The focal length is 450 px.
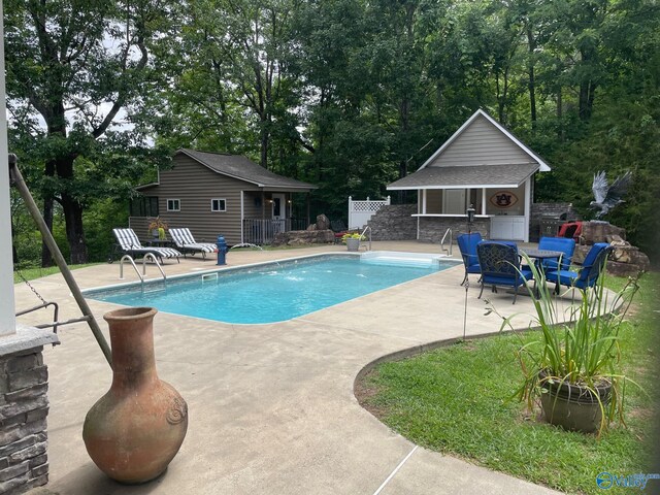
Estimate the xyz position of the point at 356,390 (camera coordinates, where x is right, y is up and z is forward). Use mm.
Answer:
(216, -1175, 3717)

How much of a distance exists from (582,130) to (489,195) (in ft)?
17.7

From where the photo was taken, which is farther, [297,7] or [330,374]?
[297,7]

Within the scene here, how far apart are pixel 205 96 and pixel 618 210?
2023 cm

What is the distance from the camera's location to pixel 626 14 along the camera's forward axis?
17516mm

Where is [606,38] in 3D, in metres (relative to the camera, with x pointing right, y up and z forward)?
(10.96, 8.26, 17.88)

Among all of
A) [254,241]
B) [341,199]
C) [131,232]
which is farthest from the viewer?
[341,199]

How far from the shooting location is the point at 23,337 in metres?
2.32

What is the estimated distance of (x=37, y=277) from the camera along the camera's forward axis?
9703 mm

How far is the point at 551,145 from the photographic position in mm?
20969

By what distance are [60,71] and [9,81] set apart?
1.66 meters

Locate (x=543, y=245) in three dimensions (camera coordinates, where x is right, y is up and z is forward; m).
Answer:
(4.11, 0.03, 8.67)

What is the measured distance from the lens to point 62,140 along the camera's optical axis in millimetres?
14367

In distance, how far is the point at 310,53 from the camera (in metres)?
21.8

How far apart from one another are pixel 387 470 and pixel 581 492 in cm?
101

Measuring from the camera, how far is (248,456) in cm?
271

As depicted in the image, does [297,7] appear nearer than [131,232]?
No

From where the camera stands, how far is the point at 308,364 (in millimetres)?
4211

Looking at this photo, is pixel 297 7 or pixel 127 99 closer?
pixel 127 99

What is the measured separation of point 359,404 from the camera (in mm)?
3391

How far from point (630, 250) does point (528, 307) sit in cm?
445

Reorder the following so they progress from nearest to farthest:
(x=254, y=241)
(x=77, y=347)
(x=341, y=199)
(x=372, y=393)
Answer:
(x=372, y=393)
(x=77, y=347)
(x=254, y=241)
(x=341, y=199)

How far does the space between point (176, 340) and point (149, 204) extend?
19103mm
